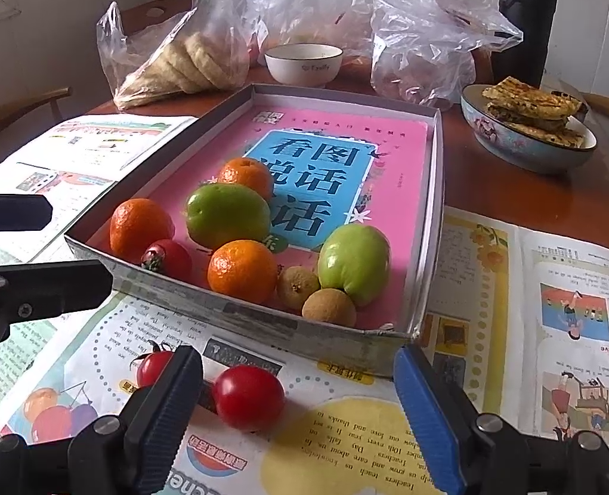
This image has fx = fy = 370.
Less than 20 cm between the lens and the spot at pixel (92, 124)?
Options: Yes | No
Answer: No
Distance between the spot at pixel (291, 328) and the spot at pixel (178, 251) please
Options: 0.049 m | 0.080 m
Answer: 0.080 m
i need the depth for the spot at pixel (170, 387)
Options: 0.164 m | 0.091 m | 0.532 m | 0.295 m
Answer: 0.091 m
